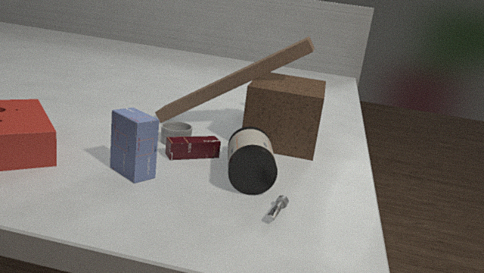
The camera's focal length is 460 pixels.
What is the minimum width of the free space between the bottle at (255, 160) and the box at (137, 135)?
7.8 centimeters
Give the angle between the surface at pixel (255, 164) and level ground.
90°
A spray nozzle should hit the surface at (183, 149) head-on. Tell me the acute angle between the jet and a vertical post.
90°
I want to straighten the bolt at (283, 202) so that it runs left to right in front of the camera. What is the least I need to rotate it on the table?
68°
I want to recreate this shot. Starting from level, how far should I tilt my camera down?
19°
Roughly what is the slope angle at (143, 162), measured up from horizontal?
90°
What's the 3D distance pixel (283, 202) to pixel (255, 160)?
5.2 centimeters
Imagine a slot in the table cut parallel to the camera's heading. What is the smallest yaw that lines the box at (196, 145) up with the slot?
64°
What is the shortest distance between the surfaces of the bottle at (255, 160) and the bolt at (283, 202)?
1.7 centimeters
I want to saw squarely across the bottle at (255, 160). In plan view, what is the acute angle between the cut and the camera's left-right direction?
4°
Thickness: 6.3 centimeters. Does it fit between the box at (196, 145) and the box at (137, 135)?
no
